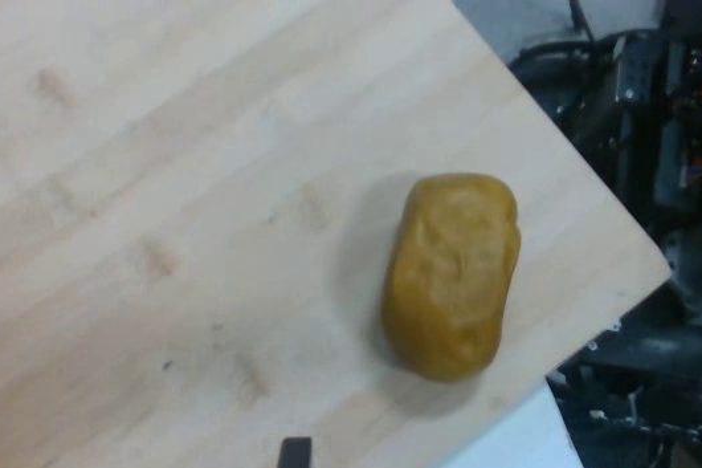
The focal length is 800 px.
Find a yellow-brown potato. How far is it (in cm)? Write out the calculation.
Location: (456, 251)
Edge pixels: (428, 377), (472, 174)
Span in pixels = sqrt((472 - 428)^2 + (377 - 174)^2) = 208 px
Actual span ≈ 8.9 cm
Depth = focal length * actual span / span in pixels = 800 * 8.9 / 208 = 34.2 cm
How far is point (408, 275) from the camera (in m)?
0.328
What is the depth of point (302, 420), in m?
0.357
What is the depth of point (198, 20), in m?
0.393
